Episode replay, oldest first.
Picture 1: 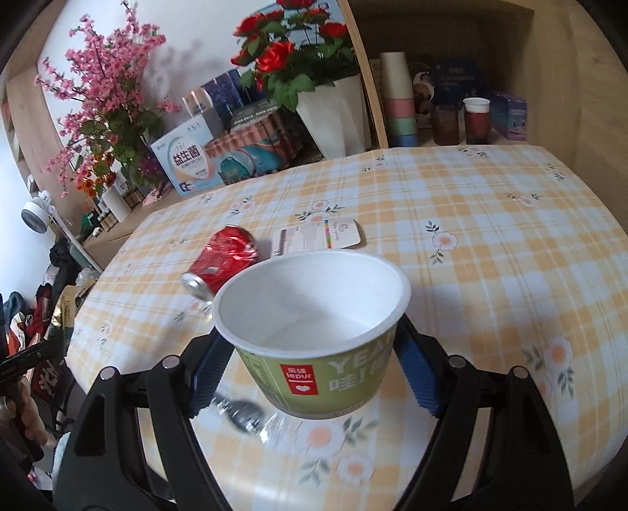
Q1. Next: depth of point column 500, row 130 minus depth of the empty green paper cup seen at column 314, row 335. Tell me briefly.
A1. Point column 500, row 130 is 32.1 centimetres farther back.

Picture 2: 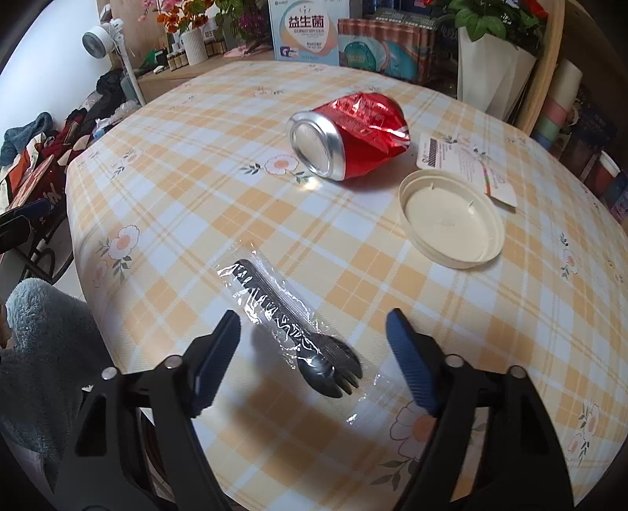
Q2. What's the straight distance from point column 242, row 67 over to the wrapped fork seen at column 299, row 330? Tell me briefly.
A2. Best guess: 64.3 centimetres.

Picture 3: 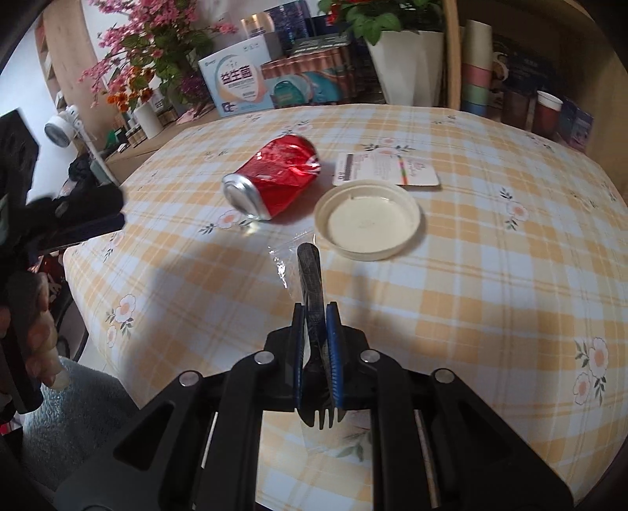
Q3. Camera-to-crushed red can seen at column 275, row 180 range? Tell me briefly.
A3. About 21.6 centimetres.

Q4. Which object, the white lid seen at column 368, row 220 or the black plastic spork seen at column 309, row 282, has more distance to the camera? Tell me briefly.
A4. The white lid is farther.

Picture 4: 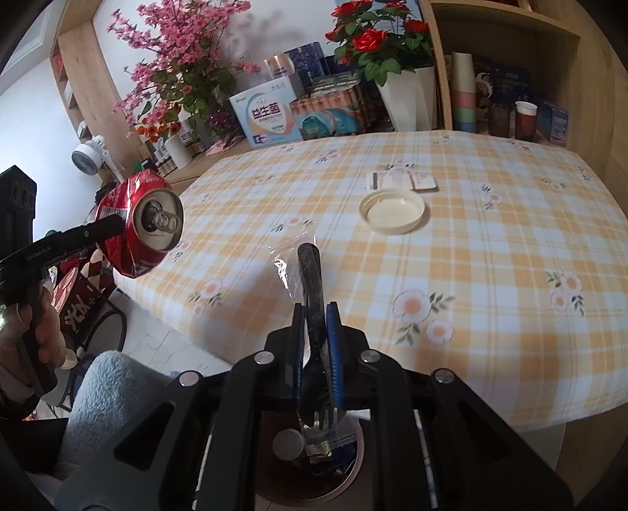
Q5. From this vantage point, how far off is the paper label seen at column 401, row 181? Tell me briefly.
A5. Roughly 35.6 centimetres.

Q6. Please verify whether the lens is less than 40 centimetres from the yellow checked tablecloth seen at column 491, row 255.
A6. yes

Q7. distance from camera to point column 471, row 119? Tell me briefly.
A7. 46.1 centimetres.

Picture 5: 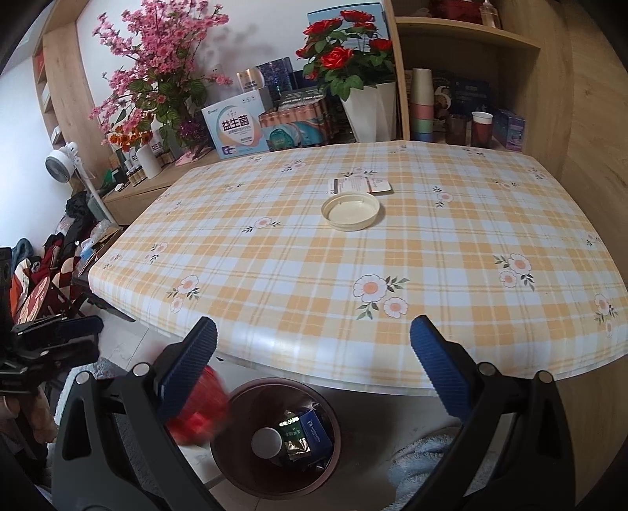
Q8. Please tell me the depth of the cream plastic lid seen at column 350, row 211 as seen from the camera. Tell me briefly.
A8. Close to 38.7 centimetres.

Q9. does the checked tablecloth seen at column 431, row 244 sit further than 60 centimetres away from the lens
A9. no

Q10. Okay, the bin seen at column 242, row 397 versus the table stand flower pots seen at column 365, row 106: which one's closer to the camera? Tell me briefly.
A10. It's the bin.

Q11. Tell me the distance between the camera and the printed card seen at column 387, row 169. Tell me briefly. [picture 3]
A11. I'd say 24.1 centimetres.

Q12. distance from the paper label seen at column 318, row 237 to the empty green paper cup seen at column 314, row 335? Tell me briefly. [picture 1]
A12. The distance is about 18.1 centimetres.

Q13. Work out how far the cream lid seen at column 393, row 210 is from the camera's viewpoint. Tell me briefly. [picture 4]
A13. 33.2 centimetres or so.

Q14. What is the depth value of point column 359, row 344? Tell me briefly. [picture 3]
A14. About 8.6 centimetres from the camera.

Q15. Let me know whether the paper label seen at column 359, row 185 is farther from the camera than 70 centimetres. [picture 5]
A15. no

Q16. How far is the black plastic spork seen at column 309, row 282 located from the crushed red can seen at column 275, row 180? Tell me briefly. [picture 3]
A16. About 12.8 centimetres.

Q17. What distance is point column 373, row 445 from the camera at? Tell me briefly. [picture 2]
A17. Its depth is about 9.5 centimetres.

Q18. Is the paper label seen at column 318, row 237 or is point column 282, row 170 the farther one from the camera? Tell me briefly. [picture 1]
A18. I think point column 282, row 170.

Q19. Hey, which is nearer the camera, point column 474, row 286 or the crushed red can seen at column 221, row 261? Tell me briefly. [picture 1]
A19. It's point column 474, row 286.

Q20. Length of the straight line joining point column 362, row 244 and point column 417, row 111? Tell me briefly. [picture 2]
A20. About 25.8 centimetres apart.

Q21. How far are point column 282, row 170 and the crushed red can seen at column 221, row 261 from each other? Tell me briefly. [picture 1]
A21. 35.8 centimetres

